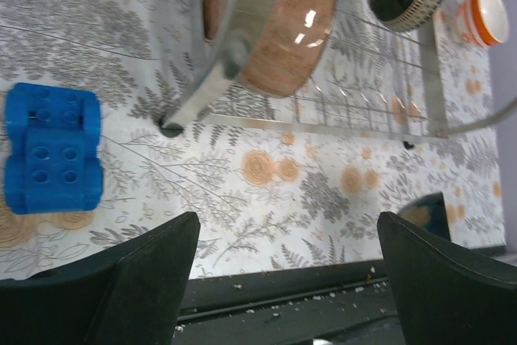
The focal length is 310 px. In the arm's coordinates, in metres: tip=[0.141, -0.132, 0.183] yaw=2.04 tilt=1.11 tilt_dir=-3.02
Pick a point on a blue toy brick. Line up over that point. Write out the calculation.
Blue toy brick: pixel (52, 183)
Where the gripper would land: (184, 215)
Error right in the image ≈ -0.101 m
Error up in the image ≈ 0.021 m
Image right, in the arm's axes = (cos(yaw), sin(yaw)) = (cos(2.04), sin(2.04)) = (-0.452, 0.892)
Image up, in the arm's axes = (-sin(yaw), cos(yaw)) = (-0.892, -0.452)
Move = error right · image right + error up · image up = -0.101 · (-0.452, 0.892) + 0.021 · (-0.892, -0.452) = (0.027, -0.100) m
Target = tip + move = (0.141, -0.132) + (0.027, -0.100) = (0.168, -0.232) m
Length of the move = √(0.027² + (-0.100)²) = 0.104 m
Lined up already (within 0.02 m)? 0.104 ≥ 0.02, so no
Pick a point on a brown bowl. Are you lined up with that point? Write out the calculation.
Brown bowl: pixel (291, 43)
Where the gripper would land: (184, 215)
Error right in the image ≈ 0.027 m
Error up in the image ≈ 0.117 m
Image right, in the arm's axes = (cos(yaw), sin(yaw)) = (cos(2.04), sin(2.04)) = (-0.452, 0.892)
Image up, in the arm's axes = (-sin(yaw), cos(yaw)) = (-0.892, -0.452)
Move = error right · image right + error up · image up = 0.027 · (-0.452, 0.892) + 0.117 · (-0.892, -0.452) = (-0.117, -0.029) m
Target = tip + move = (0.141, -0.132) + (-0.117, -0.029) = (0.024, -0.161) m
Length of the move = √((-0.117)² + (-0.029)²) = 0.121 m
Lined up (within 0.02 m)? 0.121 ≥ 0.02, so no
